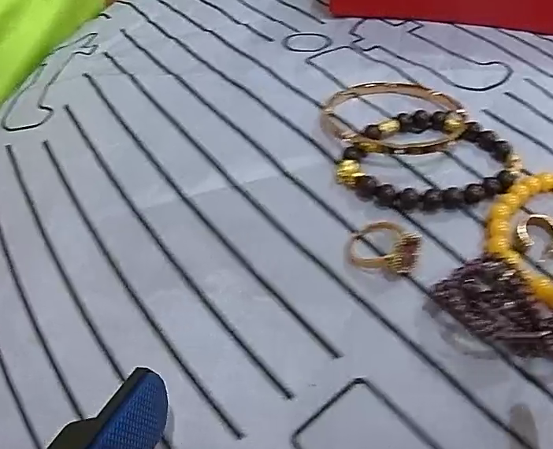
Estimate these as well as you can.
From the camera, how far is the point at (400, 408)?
It's roughly 12.6 centimetres from the lens.
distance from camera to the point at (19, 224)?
Around 18.7 centimetres.
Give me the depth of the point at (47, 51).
28.6 centimetres.
